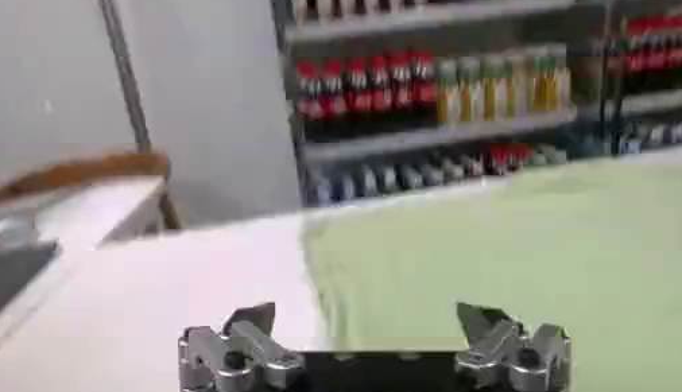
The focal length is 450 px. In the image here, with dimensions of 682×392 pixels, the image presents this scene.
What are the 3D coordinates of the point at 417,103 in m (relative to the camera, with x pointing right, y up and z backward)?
(0.237, 0.289, -1.391)

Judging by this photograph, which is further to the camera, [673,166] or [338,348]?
[673,166]

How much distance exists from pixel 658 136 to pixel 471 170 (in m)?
0.663

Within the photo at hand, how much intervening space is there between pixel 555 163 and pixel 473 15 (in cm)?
56.8

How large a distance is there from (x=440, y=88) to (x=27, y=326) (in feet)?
4.052

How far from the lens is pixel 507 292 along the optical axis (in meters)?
0.398

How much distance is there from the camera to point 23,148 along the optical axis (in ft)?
5.997

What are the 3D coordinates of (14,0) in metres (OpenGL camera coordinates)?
(-1.221, 0.730, -1.660)

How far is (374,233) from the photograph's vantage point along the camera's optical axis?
55.7 cm

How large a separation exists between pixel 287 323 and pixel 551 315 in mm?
223

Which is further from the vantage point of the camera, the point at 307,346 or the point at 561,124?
the point at 561,124

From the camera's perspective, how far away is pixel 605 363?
30.2cm

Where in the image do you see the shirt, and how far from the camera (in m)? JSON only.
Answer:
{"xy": [555, 259], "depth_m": 0.443}

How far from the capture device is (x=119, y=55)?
1.751 metres

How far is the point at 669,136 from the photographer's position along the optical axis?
60.35 inches

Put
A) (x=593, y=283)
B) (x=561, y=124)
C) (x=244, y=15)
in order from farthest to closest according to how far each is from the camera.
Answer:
(x=244, y=15)
(x=561, y=124)
(x=593, y=283)

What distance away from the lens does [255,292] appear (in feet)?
1.506

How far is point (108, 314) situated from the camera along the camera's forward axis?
456 mm
